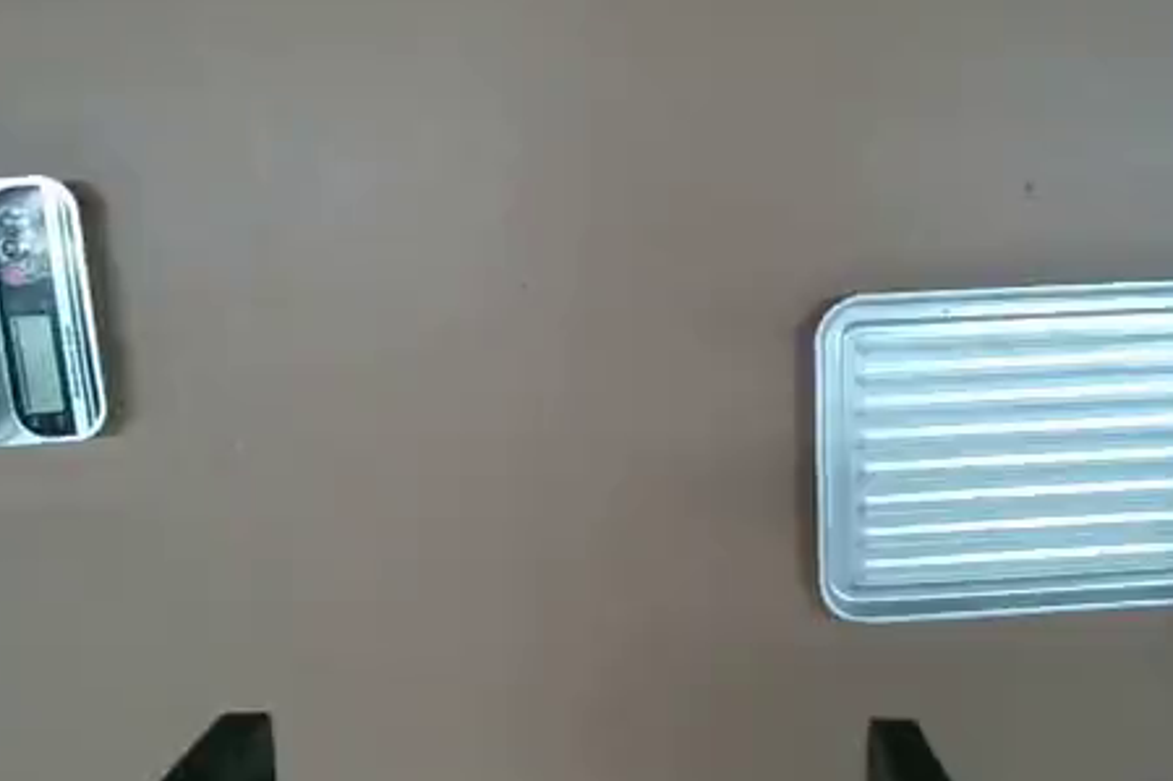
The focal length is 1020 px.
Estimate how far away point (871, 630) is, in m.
0.628
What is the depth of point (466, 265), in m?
0.585
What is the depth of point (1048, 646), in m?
0.633
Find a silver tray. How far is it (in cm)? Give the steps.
Location: (1030, 445)
Edges: (1026, 288), (1039, 609)
Size in the image = sqrt((1039 - 1026)^2 + (609 - 288)^2) = 321 px
Actual size: about 19.6 cm
Distance from the camera = focal length * actual size / size in the image = 1020 * 19.6 / 321 = 62.3 cm
